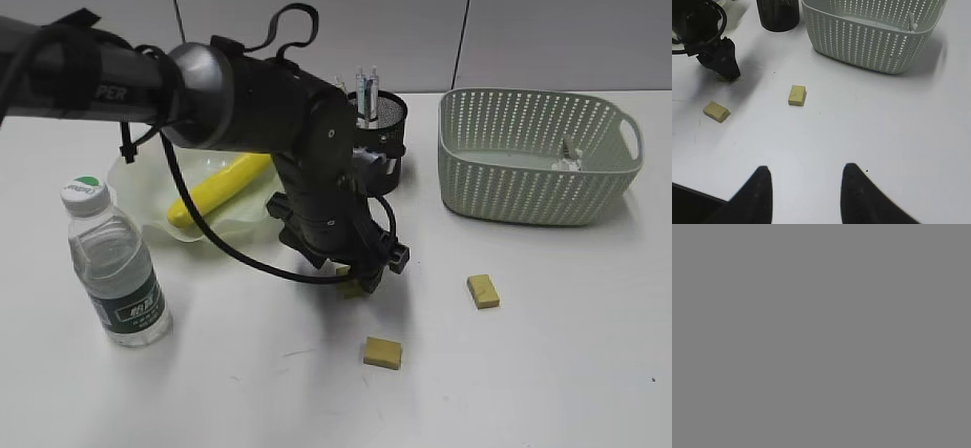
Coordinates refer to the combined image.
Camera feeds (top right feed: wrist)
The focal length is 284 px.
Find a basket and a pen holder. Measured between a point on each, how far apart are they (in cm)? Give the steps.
Basket: pixel (873, 34), depth ≈ 39.4 cm
Pen holder: pixel (777, 15), depth ≈ 50.4 cm
Offset across the image ≈ 16.0 cm
Depth offset = 50.4 − 39.4 = 11.0 cm
Total distance = √(offset across the image² + depth offset²) = √(16.0² + 11.0²) = 19.4 cm
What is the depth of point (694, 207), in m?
1.054
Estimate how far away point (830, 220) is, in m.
0.323
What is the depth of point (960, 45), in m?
0.488
